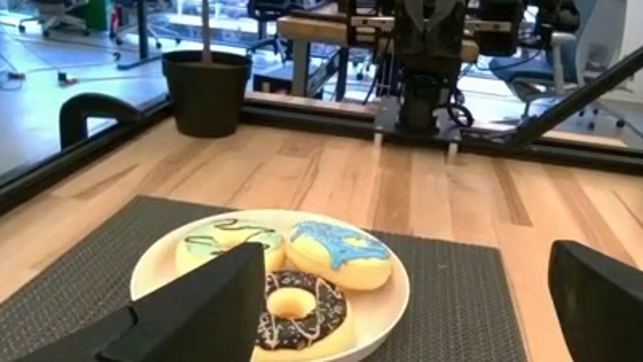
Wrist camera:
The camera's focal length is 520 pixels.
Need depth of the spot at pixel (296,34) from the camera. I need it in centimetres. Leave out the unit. 214.8
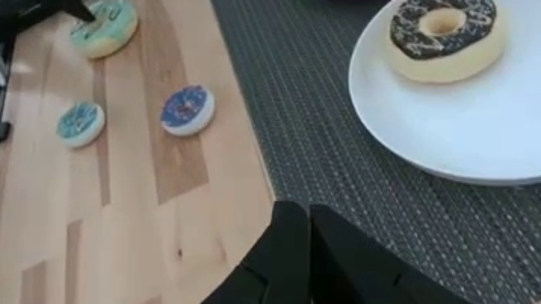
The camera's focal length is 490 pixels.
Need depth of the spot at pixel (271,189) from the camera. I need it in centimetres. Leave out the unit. 35.5
